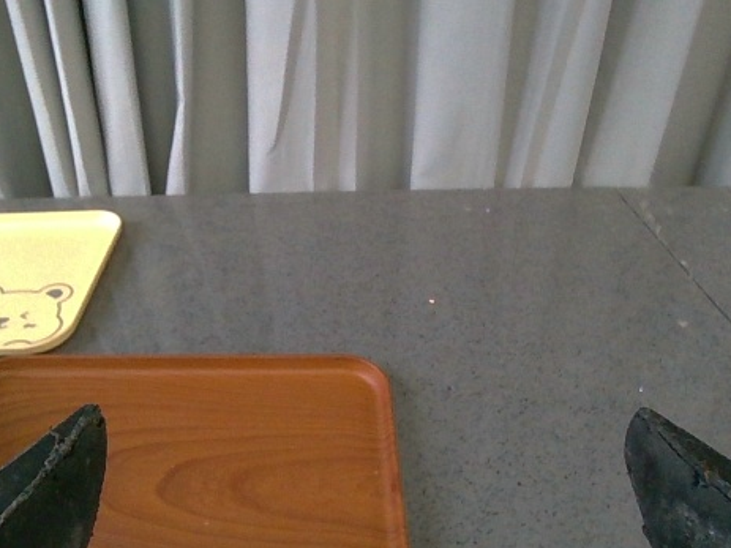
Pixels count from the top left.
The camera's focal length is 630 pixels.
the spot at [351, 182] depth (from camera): 71.6 cm.
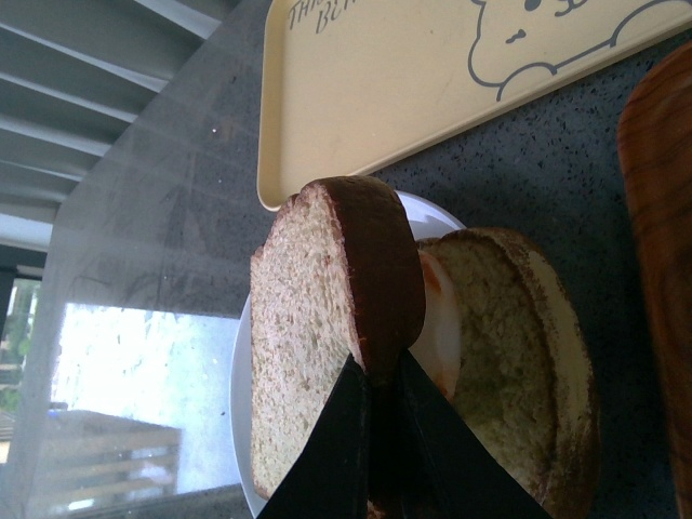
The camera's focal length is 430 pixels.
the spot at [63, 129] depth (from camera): 72.8 cm.
